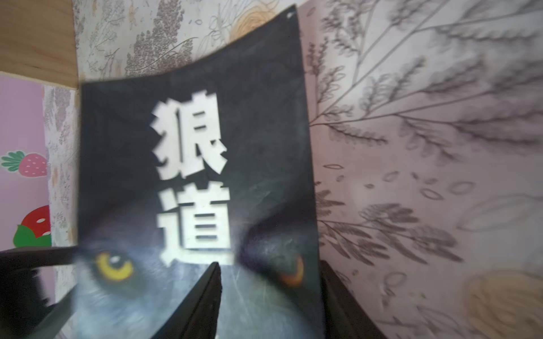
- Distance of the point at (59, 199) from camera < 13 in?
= Nope
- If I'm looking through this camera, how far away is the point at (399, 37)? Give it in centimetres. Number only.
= 7.9
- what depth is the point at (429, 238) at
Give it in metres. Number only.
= 0.075
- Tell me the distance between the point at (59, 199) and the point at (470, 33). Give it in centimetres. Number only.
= 69.6
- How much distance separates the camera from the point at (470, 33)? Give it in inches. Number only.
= 2.6
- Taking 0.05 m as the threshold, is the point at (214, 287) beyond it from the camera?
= Yep
